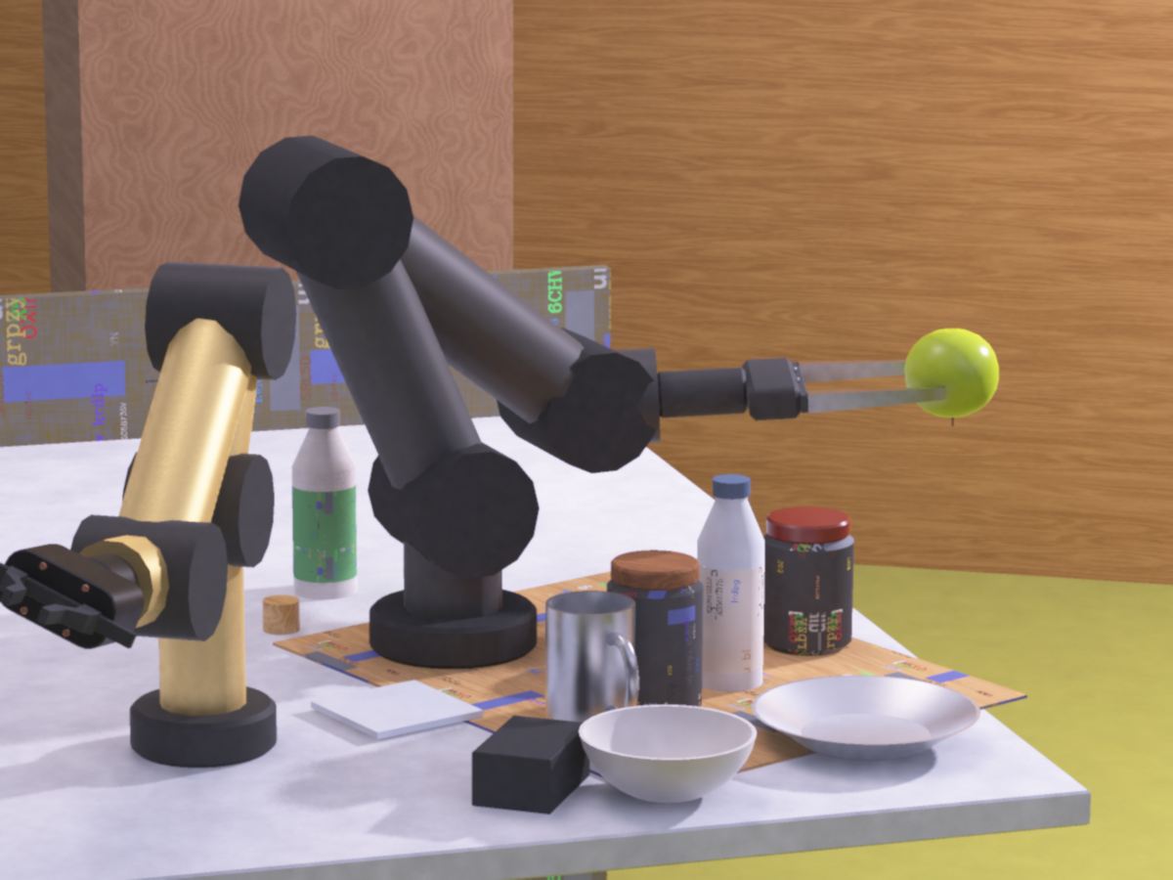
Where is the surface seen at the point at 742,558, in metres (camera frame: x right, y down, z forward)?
(0.124, 0.094, 2.957)

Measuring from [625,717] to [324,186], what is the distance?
482mm

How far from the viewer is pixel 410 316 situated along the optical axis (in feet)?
9.78

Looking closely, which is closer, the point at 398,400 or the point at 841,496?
the point at 398,400

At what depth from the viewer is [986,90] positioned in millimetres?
5583

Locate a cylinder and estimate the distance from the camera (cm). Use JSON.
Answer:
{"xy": [281, 614], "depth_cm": 313.7}

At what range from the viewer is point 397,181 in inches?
115.33

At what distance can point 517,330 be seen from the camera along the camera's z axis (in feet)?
10.19

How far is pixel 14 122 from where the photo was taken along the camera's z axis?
19.539 feet

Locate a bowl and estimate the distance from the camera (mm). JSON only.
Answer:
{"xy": [668, 750], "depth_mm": 2786}

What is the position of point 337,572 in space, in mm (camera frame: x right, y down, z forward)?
(-217, 115, 3245)

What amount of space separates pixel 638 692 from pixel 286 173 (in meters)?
0.49

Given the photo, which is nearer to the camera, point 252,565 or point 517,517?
point 252,565

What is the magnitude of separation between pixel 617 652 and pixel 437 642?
0.788 feet

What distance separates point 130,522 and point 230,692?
20.6 cm

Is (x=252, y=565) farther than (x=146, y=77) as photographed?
No

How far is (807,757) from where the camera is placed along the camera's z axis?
9.282 ft

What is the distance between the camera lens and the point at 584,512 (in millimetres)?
3544

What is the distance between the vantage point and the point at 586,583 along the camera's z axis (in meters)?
3.29
